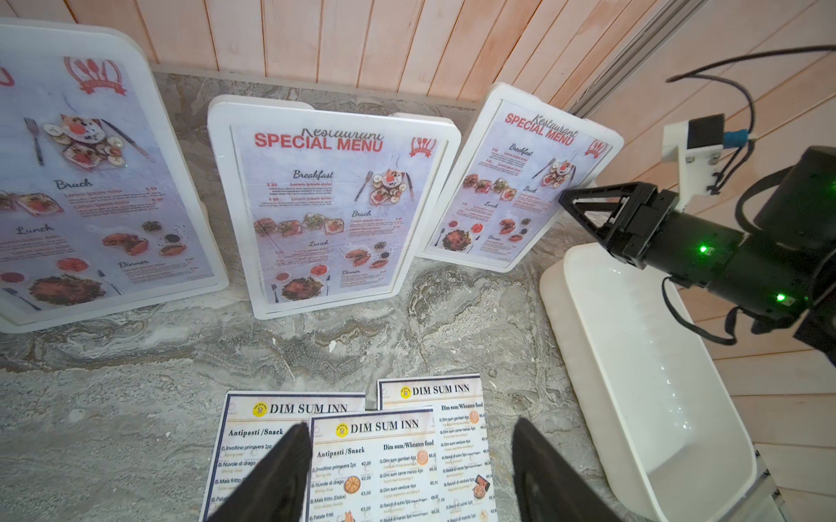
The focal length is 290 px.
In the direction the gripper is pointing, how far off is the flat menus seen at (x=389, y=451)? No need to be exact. It's 5 inches.
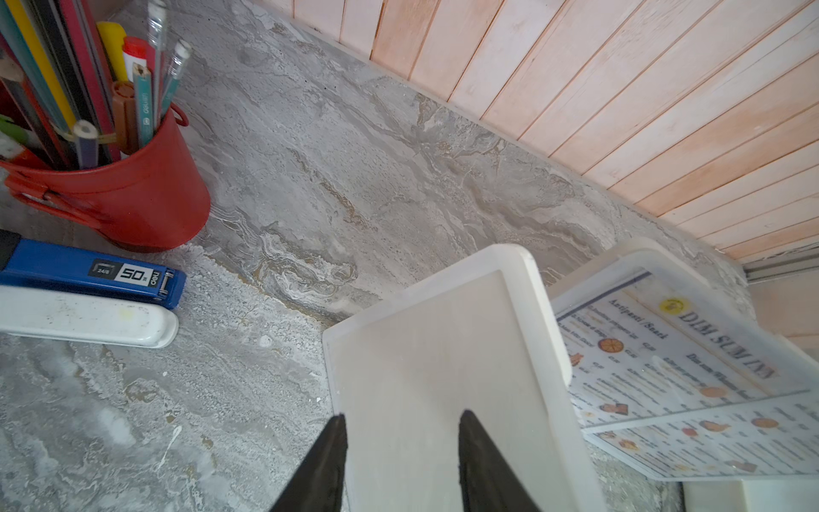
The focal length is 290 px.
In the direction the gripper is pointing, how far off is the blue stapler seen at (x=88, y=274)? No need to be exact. It's 5 inches.
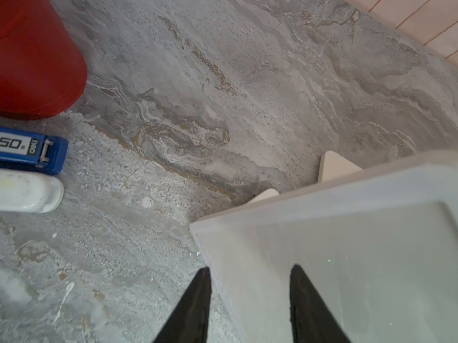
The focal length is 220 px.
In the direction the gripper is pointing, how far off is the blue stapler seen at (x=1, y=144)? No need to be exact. It's 3 inches.
